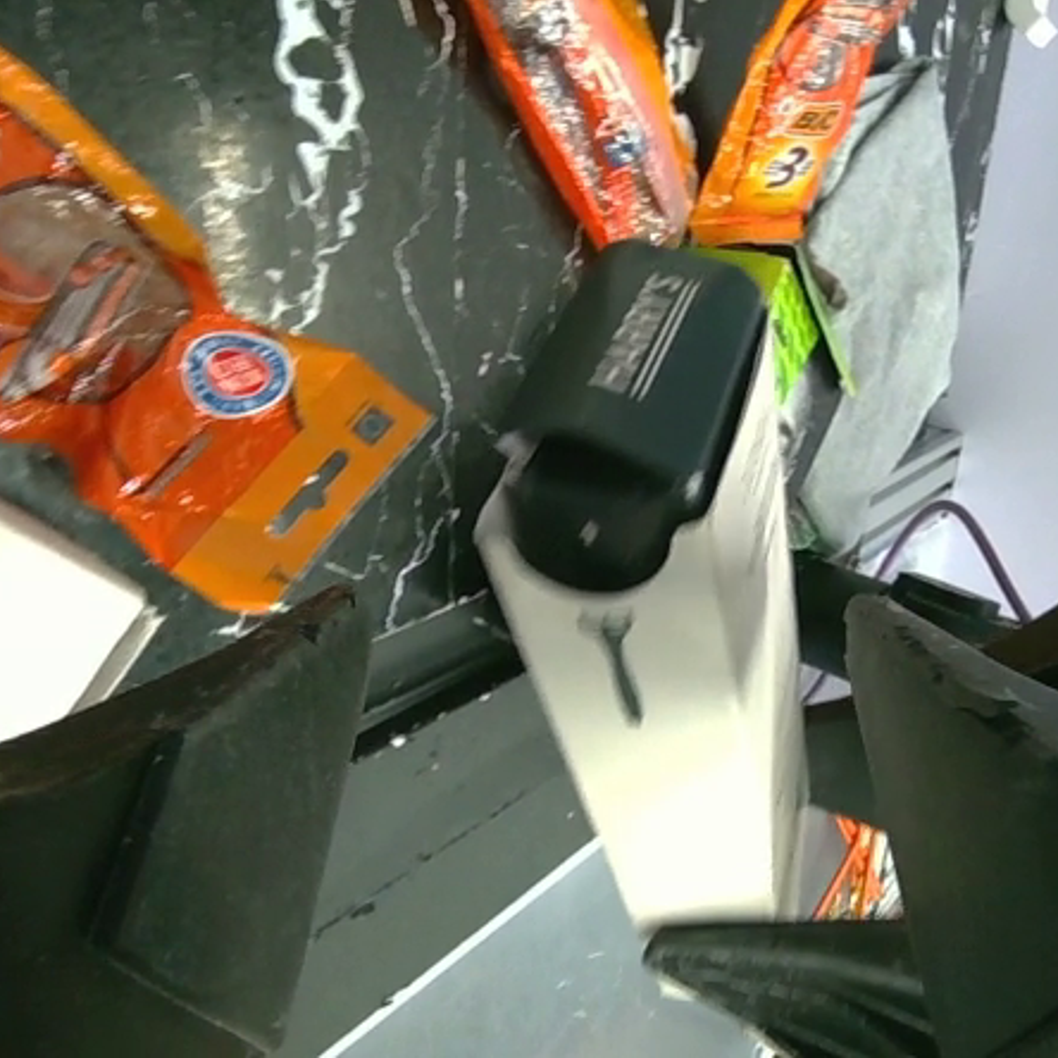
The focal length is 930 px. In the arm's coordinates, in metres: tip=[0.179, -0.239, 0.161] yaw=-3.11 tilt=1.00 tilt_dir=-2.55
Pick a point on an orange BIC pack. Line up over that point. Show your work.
Orange BIC pack: pixel (36, 294)
Where the gripper would land: (613, 615)
Gap right in the picture ≈ -0.024 m
Gap up in the picture ≈ 0.039 m
Picture right, in the arm's axes = (cos(yaw), sin(yaw)) = (cos(-3.11), sin(-3.11)) = (-1.000, -0.032)
Picture up, in the arm's axes = (-sin(yaw), cos(yaw)) = (0.032, -1.000)
Move = gap right * picture right + gap up * picture up = -0.024 * (-1.000, -0.032) + 0.039 * (0.032, -1.000) = (0.025, -0.038) m
Goal = tip + move = (0.179, -0.239) + (0.025, -0.038) = (0.204, -0.277) m
Length of the move = sqrt(0.025^2 + (-0.038)^2) = 0.045 m
Already lined up (within 0.02 m)? 0.045 >= 0.02, so no
